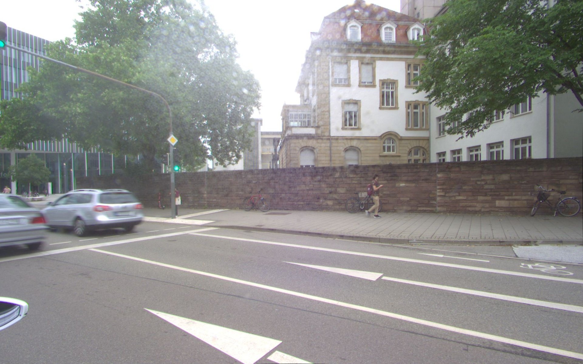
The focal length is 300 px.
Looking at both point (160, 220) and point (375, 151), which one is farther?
point (375, 151)

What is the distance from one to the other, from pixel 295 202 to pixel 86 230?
963cm

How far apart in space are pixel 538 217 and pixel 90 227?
16.2 metres

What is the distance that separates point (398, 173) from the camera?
1418 cm

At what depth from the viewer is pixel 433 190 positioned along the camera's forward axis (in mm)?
13632

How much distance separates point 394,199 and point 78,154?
66038mm

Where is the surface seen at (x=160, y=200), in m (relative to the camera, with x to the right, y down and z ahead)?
(-8.85, 0.83, 20.03)

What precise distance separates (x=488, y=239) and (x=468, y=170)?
5.82m

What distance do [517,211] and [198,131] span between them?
23982 mm

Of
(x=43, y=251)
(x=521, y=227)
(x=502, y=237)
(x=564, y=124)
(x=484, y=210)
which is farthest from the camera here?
(x=564, y=124)

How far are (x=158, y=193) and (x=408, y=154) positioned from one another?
24.7 meters

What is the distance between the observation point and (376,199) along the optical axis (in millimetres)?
12552

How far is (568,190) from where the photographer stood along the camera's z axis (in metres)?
11.8

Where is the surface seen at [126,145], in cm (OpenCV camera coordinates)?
(-1229, -300, 2219)

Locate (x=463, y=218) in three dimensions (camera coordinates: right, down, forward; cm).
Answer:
(687, 121, 1196)

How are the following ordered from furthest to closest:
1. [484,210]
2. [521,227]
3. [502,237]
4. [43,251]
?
[484,210]
[521,227]
[502,237]
[43,251]

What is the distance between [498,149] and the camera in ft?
74.9

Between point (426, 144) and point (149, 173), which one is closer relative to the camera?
point (149, 173)

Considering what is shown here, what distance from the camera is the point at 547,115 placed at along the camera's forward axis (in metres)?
18.5

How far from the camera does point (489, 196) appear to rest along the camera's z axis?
505 inches

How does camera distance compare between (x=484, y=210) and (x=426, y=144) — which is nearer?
(x=484, y=210)

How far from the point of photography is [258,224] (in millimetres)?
11556

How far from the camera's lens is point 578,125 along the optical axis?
719 inches
